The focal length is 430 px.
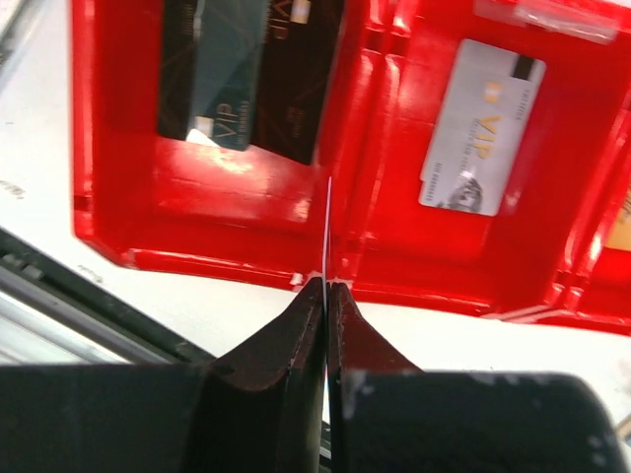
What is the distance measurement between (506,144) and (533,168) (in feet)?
0.082

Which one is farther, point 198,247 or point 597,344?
point 597,344

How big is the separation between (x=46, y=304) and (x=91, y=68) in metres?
0.197

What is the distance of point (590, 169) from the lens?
0.197 m

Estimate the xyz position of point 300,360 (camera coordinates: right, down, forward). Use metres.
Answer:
(-0.003, 0.024, 0.082)

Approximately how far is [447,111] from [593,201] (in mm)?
98

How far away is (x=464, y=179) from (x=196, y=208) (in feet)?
0.563

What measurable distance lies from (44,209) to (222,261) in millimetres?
126

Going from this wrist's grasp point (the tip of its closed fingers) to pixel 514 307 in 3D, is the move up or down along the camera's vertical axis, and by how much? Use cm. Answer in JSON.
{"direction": "down", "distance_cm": 2.3}

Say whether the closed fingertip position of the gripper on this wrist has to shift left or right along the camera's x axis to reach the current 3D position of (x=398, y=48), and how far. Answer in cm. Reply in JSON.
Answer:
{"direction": "right", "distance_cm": 2.9}

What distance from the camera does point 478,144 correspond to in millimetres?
260

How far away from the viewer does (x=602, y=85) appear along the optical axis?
7.70 inches

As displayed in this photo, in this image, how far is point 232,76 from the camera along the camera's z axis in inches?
9.66

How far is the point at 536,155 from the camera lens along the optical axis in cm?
24.5

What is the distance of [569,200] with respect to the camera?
0.688 ft

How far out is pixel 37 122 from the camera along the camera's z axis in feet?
0.856

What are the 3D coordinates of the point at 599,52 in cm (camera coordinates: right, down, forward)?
(13.8, -8.9, 19.7)

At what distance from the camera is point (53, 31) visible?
0.245 meters

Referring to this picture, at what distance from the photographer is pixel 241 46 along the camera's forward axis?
240 millimetres

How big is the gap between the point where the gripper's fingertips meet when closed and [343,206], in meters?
0.059

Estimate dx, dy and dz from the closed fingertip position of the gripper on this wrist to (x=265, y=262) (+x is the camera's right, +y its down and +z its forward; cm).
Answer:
(-3.4, -0.3, 10.3)

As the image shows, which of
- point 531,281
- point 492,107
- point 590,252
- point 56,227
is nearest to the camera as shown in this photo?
point 590,252

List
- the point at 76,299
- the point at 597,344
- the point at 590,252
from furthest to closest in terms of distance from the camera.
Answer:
the point at 597,344 > the point at 76,299 > the point at 590,252

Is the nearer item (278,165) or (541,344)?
(278,165)

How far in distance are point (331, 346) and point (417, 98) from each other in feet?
0.662

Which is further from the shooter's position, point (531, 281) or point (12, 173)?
point (12, 173)

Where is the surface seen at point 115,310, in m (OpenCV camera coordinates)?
(-0.139, 0.052, 0.307)
